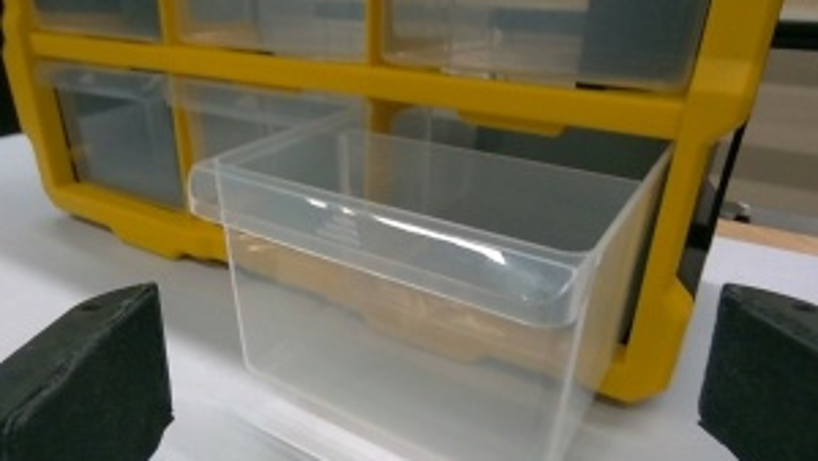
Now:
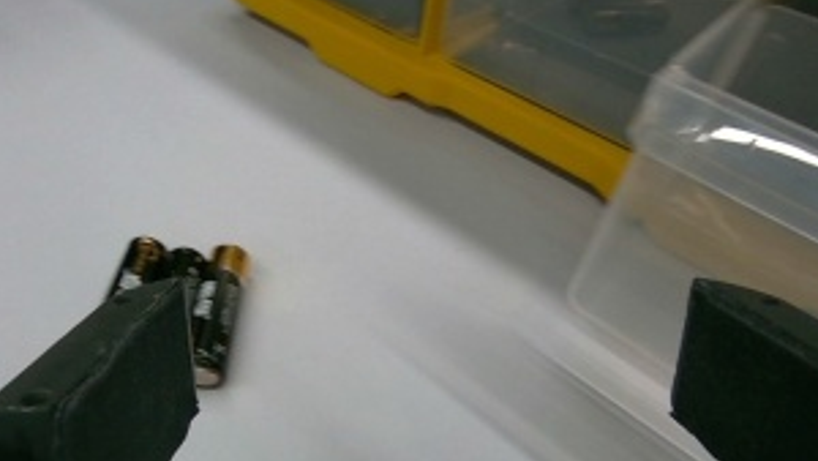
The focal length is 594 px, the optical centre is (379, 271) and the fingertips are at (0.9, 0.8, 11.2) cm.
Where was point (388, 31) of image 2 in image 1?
[171, 209]
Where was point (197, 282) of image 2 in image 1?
out of view
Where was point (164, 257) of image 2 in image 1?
out of view
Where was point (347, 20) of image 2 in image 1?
[138, 206]
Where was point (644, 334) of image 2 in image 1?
[324, 388]
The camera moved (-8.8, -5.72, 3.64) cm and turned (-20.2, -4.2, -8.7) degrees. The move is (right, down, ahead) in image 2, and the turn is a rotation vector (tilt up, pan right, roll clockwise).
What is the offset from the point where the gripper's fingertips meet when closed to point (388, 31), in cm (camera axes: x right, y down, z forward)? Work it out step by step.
Same point in image 1: (171, 209)
Lens distortion: small
With the camera's turn undone = (171, 209) rotated by (20.2, 4.2, 8.7) degrees = (228, -48)
Parallax in x = 228 - 388 = -160 px
Pixels from centre = 228 - 379 = -151 px
Depth = (focal length · move right - pixels from centre · move ahead) / parallax = (594 · (-8.8) - (-151) · 3.64) / (-160) = (-5227.2 - (-549.64)) / (-160) = -4677.56 / (-160) = 29.2 cm
Right of the camera = (x - centre x) · depth / focal length = (388 - 379) · 29.2 / 594 = 0.4 cm
Down from the camera = (y - centre y) · depth / focal length = (31 - 271) · 29.2 / 594 = -11.8 cm
Offset = (right, down, depth) - fingertips = (0.4, -11.8, 29.2) - (0.9, 0.8, 11.2) = (-0.5, -12.6, 18.0) cm
Between the fingers? no
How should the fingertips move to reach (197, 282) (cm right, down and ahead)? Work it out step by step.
Same point in image 1: out of view, so can't triangulate
Depth ≈ 19.0 cm
Right of the camera = (x - centre x) · depth / focal length = (197 - 379) · 19.0 / 594 = -5.8 cm
Down from the camera = (y - centre y) · depth / focal length = (282 - 271) · 19.0 / 594 = 0.4 cm
Offset = (right, down, depth) - fingertips = (-5.8, 0.4, 19.0) - (0.9, 0.8, 11.2) = (-6.7, -0.4, 7.8) cm
Between the fingers? no
